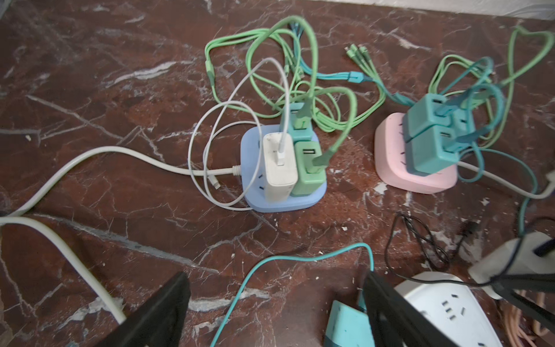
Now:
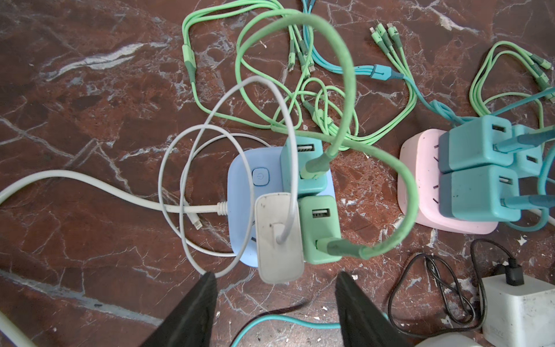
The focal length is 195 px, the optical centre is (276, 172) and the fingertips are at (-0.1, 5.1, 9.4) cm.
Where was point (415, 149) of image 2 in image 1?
[384, 127]
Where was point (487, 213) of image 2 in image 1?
[435, 158]
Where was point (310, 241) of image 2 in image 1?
[302, 168]
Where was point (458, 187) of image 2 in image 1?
[416, 147]
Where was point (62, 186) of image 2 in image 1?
[113, 158]
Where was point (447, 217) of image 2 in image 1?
[414, 174]
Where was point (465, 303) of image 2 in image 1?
[440, 252]
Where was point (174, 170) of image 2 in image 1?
[198, 148]
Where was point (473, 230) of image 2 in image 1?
[437, 185]
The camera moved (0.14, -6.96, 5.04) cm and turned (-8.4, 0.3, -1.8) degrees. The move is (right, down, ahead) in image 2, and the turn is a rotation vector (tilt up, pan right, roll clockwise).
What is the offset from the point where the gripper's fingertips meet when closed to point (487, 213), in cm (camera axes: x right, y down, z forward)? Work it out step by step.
In image 1: (435, 158)
Lens distortion: small
With the camera's turn undone = (435, 158) rotated by (8.4, -0.3, 1.8) degrees = (437, 134)
Parallax in y = 134 - 213 = -79 px
Pixels from centre = 134 - 172 = -38 px
Depth = (focal length × move down - pixels from centre × move ahead) / parallax = (195 × (-6.96) - (-38) × 5.04) / (-79) = (-1357.2 - (-191.52)) / (-79) = -1165.68 / (-79) = 14.8 cm
Right of the camera ≈ 16.1 cm
Down from the camera ≈ 2.9 cm
Offset = (right, down, depth) - fingertips = (16.1, 2.9, 14.8) - (-0.1, 5.1, 9.4) = (16.2, -2.2, 5.4) cm
Between the fingers? no
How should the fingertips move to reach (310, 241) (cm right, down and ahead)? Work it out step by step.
In image 1: (302, 168)
Lens distortion: small
With the camera's turn undone = (302, 168) rotated by (8.4, -0.3, 1.8) degrees = (302, 140)
Parallax in y = 140 - 241 = -101 px
Pixels from centre = 140 - 172 = -32 px
Depth = (focal length × move down - pixels from centre × move ahead) / parallax = (195 × (-6.96) - (-32) × 5.04) / (-101) = (-1357.2 - (-161.28)) / (-101) = -1195.92 / (-101) = 11.8 cm
Right of the camera ≈ 2.0 cm
Down from the camera ≈ 3.9 cm
Offset = (right, down, depth) - fingertips = (2.0, 3.9, 11.8) - (-0.1, 5.1, 9.4) = (2.1, -1.2, 2.4) cm
Between the fingers? no
